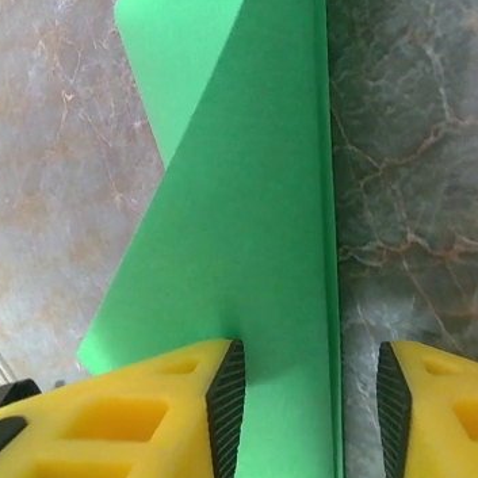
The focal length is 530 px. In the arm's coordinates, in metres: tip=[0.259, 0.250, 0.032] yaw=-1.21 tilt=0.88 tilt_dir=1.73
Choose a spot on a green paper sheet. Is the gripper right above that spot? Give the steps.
Green paper sheet: pixel (221, 18)
Spot straight below the gripper: (376, 326)
Gap right in the image ≈ -0.029 m
Gap up in the image ≈ 0.058 m
Image right, in the arm's axes = (cos(yaw), sin(yaw)) = (cos(-1.21), sin(-1.21)) = (0.353, -0.936)
Image up, in the arm's axes = (-sin(yaw), cos(yaw)) = (0.936, 0.353)
Move = gap right * image right + gap up * image up = -0.029 * (0.353, -0.936) + 0.058 * (0.936, 0.353) = (0.044, 0.048) m
New position = tip + move = (0.259, 0.250) + (0.044, 0.048) = (0.303, 0.298) m
Length of the move = sqrt(0.044^2 + 0.048^2) = 0.065 m
Lined up (within 0.02 m)? 0.065 >= 0.02, so no
